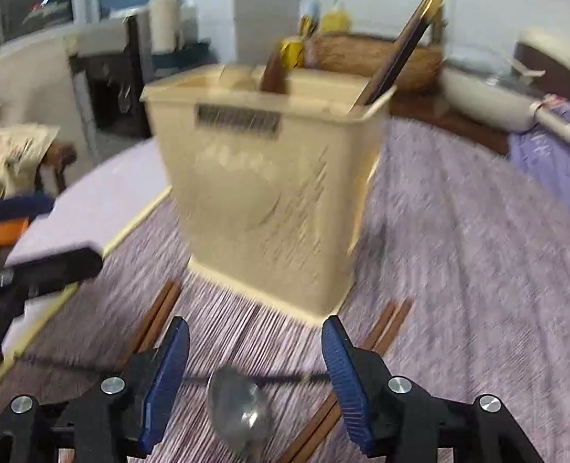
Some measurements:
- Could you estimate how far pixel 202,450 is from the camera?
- Around 15 centimeters.
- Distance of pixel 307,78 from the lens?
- About 19 centimeters.
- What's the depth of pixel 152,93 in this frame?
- 17 centimeters from the camera.
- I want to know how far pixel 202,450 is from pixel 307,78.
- Looks like 24 centimeters.
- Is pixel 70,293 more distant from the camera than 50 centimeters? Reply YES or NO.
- NO
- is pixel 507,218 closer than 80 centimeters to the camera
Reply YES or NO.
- YES
